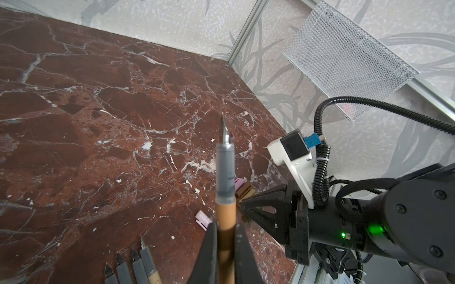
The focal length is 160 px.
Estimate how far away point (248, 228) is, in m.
0.314
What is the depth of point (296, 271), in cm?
31.3
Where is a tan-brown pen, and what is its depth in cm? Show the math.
Pixel: (225, 199)
Opposite edges: (215, 199), (235, 199)
Apparent span = 235 - 215 = 20 px
Actual span ~ 1.1 cm
Depth = focal length * actual span / apparent span = 160 * 1.1 / 20 = 8.8 cm
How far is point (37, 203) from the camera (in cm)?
18.6
